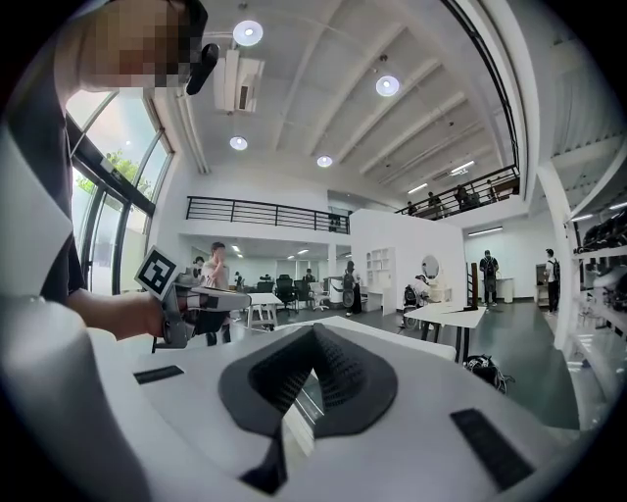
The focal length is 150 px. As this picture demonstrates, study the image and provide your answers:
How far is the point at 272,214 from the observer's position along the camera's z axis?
4843 mm

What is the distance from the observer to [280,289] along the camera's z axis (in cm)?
430.9

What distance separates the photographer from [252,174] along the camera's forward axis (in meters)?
4.670

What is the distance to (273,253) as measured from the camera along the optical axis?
18.027 ft

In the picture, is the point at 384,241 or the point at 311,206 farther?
the point at 311,206

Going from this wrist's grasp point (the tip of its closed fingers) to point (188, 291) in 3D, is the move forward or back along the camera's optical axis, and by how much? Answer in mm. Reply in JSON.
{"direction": "forward", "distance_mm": 78}

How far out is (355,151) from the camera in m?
4.972

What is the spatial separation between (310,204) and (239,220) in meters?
2.553

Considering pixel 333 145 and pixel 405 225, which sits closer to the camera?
pixel 405 225

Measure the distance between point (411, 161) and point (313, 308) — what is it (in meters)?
6.646

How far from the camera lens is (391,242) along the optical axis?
3.928 m

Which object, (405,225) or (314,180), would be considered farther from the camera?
(314,180)

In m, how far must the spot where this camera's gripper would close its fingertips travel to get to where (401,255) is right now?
4.227

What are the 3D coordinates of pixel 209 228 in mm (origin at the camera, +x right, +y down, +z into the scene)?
(-3307, -717, 4005)

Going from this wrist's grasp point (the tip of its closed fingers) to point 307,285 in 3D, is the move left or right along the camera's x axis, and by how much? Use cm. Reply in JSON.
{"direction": "left", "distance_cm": 25.4}

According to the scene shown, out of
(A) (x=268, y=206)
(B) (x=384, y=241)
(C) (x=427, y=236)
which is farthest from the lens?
(A) (x=268, y=206)

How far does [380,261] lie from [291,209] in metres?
3.444

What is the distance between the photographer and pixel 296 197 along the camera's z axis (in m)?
5.192

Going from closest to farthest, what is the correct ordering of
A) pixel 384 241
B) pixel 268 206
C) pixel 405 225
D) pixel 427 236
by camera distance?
1. pixel 427 236
2. pixel 405 225
3. pixel 384 241
4. pixel 268 206

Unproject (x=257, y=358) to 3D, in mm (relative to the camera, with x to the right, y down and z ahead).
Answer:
(-29, 53, 61)

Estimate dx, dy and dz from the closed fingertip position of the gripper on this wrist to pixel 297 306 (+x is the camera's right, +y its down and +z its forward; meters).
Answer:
(-0.560, 1.674, 4.393)

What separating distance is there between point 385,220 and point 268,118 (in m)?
4.640

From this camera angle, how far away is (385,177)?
6.049m

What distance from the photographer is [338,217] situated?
227.50 inches

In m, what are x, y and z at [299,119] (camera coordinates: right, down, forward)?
(-0.490, -4.077, 3.621)

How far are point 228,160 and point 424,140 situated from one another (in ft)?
22.619

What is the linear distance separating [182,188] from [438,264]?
23.046 feet
